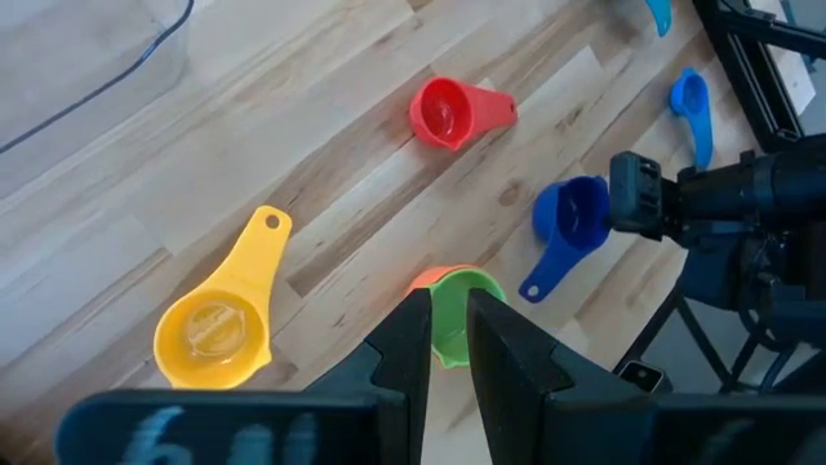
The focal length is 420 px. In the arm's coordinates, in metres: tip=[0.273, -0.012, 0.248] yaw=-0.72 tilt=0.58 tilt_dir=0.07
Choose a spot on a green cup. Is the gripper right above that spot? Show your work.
Green cup: at (466, 278)
Where the gripper would land: (298, 273)
Offset right in the image ~ 0.134 m
Offset up in the image ~ -0.005 m
Image right, in the arm's axes = (cos(yaw), sin(yaw)) = (cos(-0.72), sin(-0.72)) = (0.752, -0.659)
Image up, in the arm's axes = (-sin(yaw), cos(yaw)) = (0.659, 0.752)
Move = offset right * image right + offset up * image up = 0.134 * (0.752, -0.659) + (-0.005) * (0.659, 0.752) = (0.097, -0.092) m
Target = tip + move = (0.273, -0.012) + (0.097, -0.092) = (0.370, -0.104) m
Length of the move = sqrt(0.097**2 + (-0.092)**2) = 0.134 m
Lined up (within 0.02 m)? 0.134 >= 0.02, so no
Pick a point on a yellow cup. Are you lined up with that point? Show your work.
Yellow cup: at (213, 324)
Where the gripper would land: (298, 273)
Offset right in the image ~ -0.064 m
Offset up in the image ~ -0.038 m
Image right, in the arm's axes = (cos(yaw), sin(yaw)) = (cos(-0.72), sin(-0.72)) = (0.752, -0.659)
Image up, in the arm's axes = (-sin(yaw), cos(yaw)) = (0.659, 0.752)
Move = offset right * image right + offset up * image up = -0.064 * (0.752, -0.659) + (-0.038) * (0.659, 0.752) = (-0.073, 0.014) m
Target = tip + move = (0.273, -0.012) + (-0.073, 0.014) = (0.200, 0.002) m
Length of the move = sqrt((-0.073)**2 + 0.014**2) = 0.074 m
Lined up (within 0.02 m)? 0.074 >= 0.02, so no
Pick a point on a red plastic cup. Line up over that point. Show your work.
Red plastic cup: at (457, 110)
Where the gripper would land: (298, 273)
Offset right in the image ~ 0.140 m
Offset up in the image ~ 0.151 m
Image right, in the arm's axes = (cos(yaw), sin(yaw)) = (cos(-0.72), sin(-0.72)) = (0.752, -0.659)
Image up, in the arm's axes = (-sin(yaw), cos(yaw)) = (0.659, 0.752)
Move = offset right * image right + offset up * image up = 0.140 * (0.752, -0.659) + 0.151 * (0.659, 0.752) = (0.205, 0.021) m
Target = tip + move = (0.273, -0.012) + (0.205, 0.021) = (0.478, 0.009) m
Length of the move = sqrt(0.205**2 + 0.021**2) = 0.206 m
Lined up to begin with (within 0.02 m)? 0.206 >= 0.02, so no
